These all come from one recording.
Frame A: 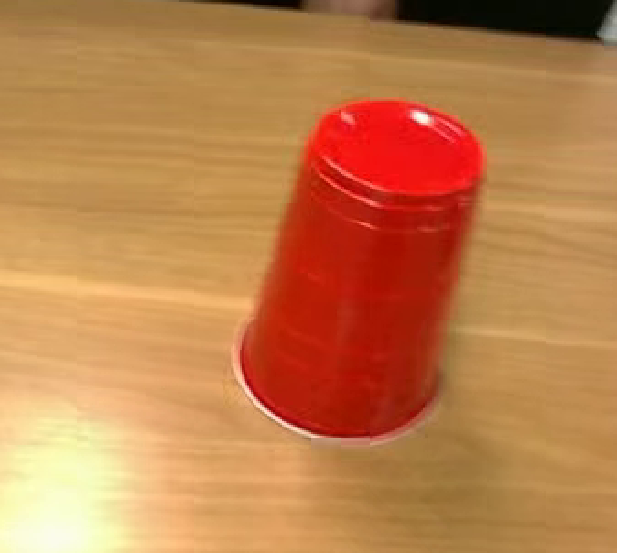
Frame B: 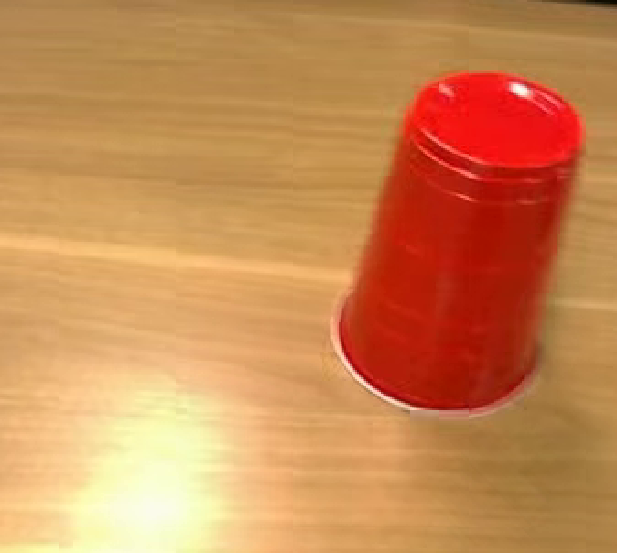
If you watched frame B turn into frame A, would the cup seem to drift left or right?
left
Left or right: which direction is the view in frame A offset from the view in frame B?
right
